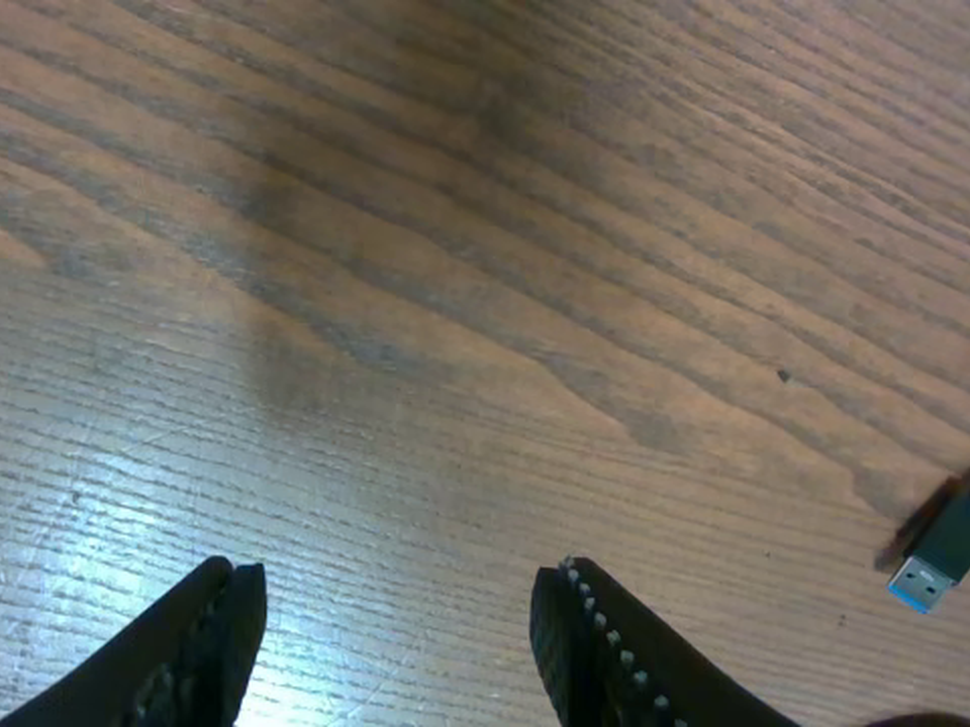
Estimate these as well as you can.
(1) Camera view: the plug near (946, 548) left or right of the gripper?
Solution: I'm going with right.
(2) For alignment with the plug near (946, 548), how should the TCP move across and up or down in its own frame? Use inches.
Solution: You'd move 6.7 inches right and 2.7 inches down.
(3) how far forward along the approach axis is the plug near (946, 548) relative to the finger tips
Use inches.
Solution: The plug near (946, 548): 3.4 inches.
